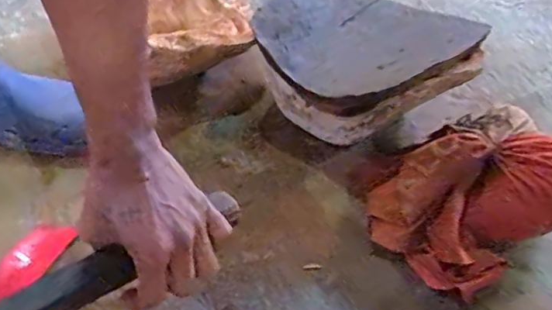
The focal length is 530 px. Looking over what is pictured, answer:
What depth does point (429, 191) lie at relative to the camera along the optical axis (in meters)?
0.607

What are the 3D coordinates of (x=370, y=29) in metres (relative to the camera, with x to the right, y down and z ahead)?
(0.120, -0.162, 0.738)

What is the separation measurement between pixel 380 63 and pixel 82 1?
42.9cm

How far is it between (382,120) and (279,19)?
0.577 feet

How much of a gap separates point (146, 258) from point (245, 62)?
1.420 feet

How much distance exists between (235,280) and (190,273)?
13.4 cm

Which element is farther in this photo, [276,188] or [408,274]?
[276,188]

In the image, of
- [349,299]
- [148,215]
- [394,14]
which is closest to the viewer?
[148,215]

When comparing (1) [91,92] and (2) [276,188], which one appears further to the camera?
(2) [276,188]

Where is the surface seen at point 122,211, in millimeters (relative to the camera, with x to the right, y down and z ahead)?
(-114, 42, 386)

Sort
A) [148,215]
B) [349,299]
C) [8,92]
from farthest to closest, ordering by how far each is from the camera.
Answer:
[8,92], [349,299], [148,215]

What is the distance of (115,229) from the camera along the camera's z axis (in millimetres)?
389

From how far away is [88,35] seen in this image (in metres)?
0.336

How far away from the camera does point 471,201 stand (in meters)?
0.598

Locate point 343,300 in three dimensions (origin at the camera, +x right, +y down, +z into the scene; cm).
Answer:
(6.7, 14.9, 55.1)

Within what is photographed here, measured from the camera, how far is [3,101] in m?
0.611

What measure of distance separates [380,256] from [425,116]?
0.855 feet

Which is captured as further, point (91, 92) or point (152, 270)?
point (152, 270)

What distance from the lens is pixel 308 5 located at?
73.4 cm

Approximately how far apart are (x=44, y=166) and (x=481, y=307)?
498 millimetres

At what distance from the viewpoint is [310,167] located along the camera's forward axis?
671 mm

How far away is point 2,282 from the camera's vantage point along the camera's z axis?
500 mm

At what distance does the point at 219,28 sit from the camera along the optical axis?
72.1 centimetres
